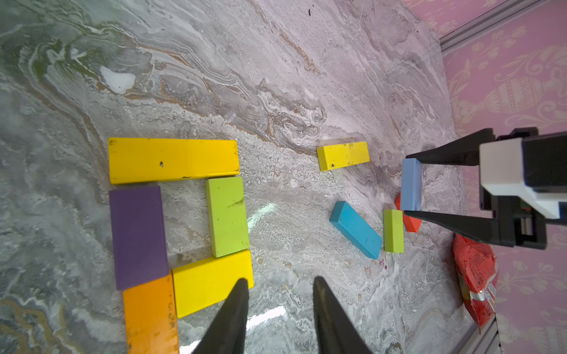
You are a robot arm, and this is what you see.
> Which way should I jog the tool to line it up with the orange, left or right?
Left.
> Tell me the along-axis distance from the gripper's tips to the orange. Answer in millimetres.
16 millimeters.
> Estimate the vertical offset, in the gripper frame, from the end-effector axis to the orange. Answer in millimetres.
Down by 51 millimeters.
